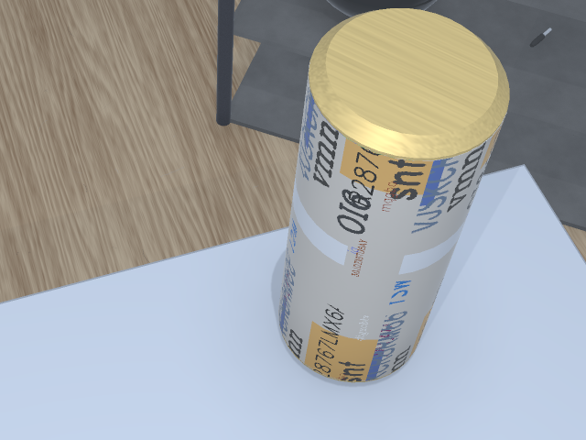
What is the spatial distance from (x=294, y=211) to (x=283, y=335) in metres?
0.070

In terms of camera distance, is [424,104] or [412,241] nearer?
[424,104]

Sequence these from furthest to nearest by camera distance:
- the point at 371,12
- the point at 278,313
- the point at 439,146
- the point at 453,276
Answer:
the point at 453,276 → the point at 278,313 → the point at 371,12 → the point at 439,146

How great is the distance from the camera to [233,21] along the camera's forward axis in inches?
45.42

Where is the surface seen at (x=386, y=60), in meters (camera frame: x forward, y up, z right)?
(0.252, 0.041, 0.024)

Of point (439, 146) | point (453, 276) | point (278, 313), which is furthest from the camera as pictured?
point (453, 276)

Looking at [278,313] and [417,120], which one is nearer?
[417,120]

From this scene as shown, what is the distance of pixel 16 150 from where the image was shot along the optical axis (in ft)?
4.104

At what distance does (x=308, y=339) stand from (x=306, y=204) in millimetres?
67

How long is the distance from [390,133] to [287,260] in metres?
0.089

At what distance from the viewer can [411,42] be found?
10.09 inches

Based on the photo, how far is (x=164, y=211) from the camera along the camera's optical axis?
121.4 cm

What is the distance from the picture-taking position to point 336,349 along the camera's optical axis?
324 millimetres

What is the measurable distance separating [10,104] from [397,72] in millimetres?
1126

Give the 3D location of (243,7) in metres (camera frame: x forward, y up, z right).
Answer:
(1.191, 0.260, -0.061)

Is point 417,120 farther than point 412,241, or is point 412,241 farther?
point 412,241

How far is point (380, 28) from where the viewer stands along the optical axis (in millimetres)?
258

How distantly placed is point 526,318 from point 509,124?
1.002 meters

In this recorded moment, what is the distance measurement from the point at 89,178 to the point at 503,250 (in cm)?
91.9

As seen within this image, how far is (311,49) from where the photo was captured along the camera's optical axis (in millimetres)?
1159

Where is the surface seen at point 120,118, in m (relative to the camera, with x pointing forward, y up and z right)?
(1.295, 0.135, -0.230)

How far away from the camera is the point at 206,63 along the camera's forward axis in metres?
1.364

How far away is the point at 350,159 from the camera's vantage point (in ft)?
0.811
